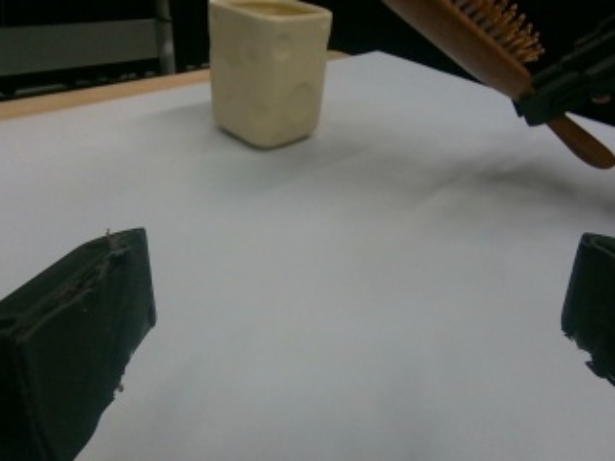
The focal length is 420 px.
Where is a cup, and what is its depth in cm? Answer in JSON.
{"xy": [270, 33], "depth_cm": 31.0}
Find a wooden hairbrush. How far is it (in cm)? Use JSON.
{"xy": [479, 31], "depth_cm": 27.3}
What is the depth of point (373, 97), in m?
0.522
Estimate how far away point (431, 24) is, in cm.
26.7
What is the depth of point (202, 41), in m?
2.152
